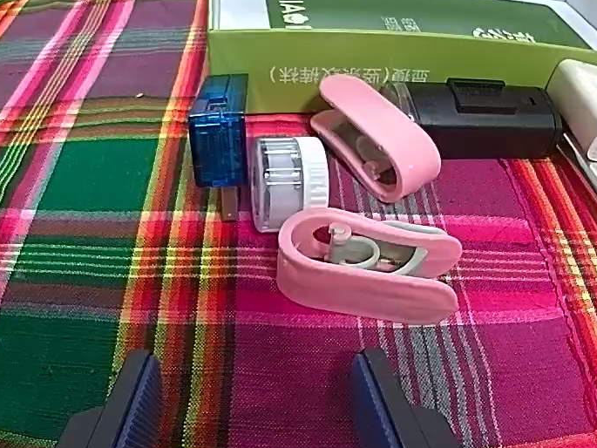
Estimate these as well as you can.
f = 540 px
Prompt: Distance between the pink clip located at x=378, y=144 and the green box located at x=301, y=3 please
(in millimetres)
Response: 148 mm

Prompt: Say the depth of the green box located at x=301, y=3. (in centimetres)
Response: 27.0 cm

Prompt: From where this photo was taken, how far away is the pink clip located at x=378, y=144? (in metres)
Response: 0.157 m

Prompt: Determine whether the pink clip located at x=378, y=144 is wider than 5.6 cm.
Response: No

